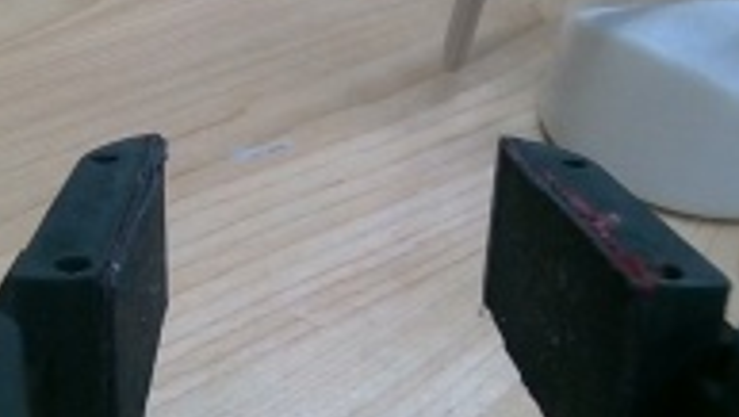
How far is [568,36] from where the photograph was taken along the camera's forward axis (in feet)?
0.78

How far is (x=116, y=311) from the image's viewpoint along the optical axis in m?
0.07

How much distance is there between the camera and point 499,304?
0.11m

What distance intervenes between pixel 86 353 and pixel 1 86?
0.658 feet

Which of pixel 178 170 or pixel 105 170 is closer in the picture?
pixel 105 170

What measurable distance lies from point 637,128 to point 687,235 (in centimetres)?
3.0

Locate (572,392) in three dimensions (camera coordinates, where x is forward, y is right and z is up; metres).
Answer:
(0.087, 0.019, -0.018)

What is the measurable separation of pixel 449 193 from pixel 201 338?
0.271 feet

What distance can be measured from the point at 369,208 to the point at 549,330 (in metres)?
0.13

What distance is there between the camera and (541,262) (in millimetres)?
93

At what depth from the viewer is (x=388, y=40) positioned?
0.955ft

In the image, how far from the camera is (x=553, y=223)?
0.09 metres

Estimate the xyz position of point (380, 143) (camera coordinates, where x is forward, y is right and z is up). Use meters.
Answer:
(0.243, 0.002, 0.019)

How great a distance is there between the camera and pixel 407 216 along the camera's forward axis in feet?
0.72

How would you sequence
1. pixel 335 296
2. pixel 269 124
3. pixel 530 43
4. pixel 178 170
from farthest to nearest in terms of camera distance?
1. pixel 530 43
2. pixel 269 124
3. pixel 178 170
4. pixel 335 296

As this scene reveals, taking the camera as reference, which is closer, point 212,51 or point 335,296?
point 335,296

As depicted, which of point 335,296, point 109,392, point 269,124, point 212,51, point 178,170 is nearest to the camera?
point 109,392

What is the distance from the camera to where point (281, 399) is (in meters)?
0.17

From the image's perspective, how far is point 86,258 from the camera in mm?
72

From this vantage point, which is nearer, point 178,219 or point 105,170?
point 105,170

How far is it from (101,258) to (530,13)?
270mm

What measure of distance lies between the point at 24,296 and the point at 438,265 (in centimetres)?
14.5

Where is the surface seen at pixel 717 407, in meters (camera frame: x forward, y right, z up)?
(0.074, 0.028, -0.016)
